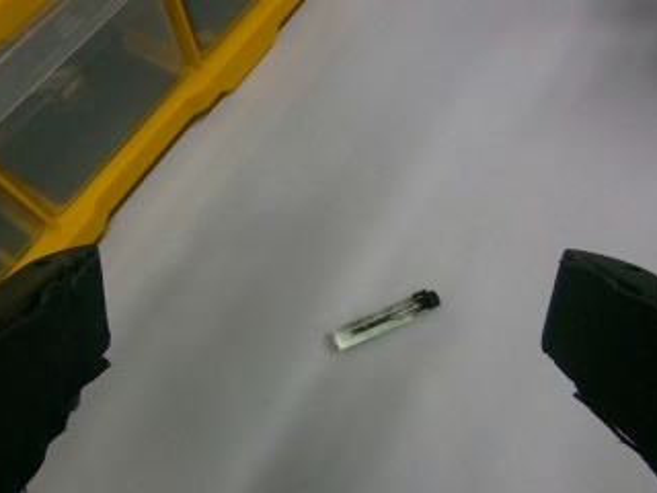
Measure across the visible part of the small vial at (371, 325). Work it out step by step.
Actual size ≈ 5.3 cm
Opposite edges: (334, 342), (439, 295)
Size in pixels = √((439 - 334)² + (342 - 295)²) = 115 px
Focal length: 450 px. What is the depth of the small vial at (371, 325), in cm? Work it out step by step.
Distance from the camera = focal length × actual size / size in pixels = 450 × 5.3 / 115 = 20.7 cm
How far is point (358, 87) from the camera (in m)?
0.275
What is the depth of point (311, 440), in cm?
19.2
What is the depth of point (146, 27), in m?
0.220
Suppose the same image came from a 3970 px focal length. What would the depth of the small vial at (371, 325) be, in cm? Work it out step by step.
Distance from the camera = focal length × actual size / size in pixels = 3970 × 5.3 / 115 = 183.0 cm
